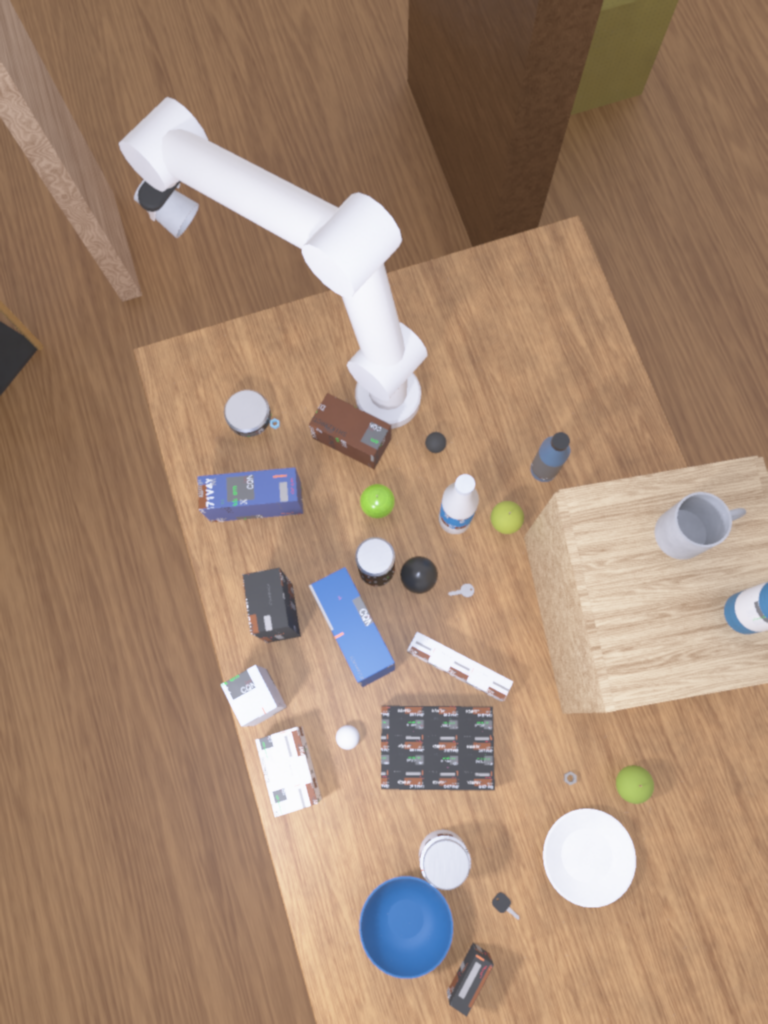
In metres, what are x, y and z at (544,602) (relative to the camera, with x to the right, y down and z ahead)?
(0.275, 0.155, 1.424)

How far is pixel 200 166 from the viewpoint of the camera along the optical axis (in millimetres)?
1220

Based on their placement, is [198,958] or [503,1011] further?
[198,958]

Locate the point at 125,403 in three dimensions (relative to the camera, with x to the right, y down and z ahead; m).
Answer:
(-0.771, -0.324, 2.477)

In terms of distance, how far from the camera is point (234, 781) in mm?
2213

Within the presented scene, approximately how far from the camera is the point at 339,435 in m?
1.48

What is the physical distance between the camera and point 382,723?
54.58 inches

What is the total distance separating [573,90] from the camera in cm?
185.4

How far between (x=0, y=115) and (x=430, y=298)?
101.1 centimetres

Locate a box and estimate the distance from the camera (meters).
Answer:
(288, 771), 1.344 meters

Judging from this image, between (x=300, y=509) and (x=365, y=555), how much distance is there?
17.9 centimetres

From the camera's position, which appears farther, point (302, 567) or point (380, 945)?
point (302, 567)

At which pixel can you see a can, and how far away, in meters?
[247,413], 1.536 meters

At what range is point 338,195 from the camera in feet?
8.65

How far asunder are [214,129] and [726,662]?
7.746 ft

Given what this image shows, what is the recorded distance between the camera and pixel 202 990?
2093 mm

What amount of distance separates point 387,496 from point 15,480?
4.727 feet

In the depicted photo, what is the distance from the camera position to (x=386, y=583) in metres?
1.48

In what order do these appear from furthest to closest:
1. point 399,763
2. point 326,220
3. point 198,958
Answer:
point 198,958
point 399,763
point 326,220
